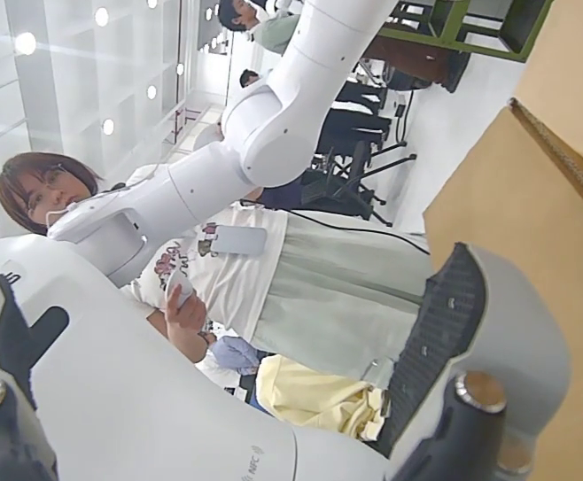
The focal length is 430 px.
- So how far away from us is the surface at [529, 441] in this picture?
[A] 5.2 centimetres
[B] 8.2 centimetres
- [B] 8.2 centimetres
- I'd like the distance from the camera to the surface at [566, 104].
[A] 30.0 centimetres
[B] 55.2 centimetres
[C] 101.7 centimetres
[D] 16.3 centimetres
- [A] 30.0 centimetres
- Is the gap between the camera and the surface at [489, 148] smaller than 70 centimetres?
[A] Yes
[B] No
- [A] Yes
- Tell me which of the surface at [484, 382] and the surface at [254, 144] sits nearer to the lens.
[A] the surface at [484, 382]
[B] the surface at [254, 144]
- [A] the surface at [484, 382]
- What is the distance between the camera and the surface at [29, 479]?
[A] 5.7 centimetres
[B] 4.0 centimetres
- [A] 5.7 centimetres
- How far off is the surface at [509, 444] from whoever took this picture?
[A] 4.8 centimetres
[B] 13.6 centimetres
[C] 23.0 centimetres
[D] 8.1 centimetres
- [D] 8.1 centimetres
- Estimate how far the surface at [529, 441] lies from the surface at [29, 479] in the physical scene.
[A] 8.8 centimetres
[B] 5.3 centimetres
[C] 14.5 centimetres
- [A] 8.8 centimetres
